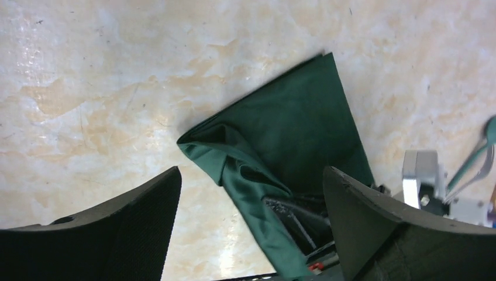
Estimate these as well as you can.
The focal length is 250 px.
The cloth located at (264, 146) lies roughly 13.3 centimetres from the fingertips.
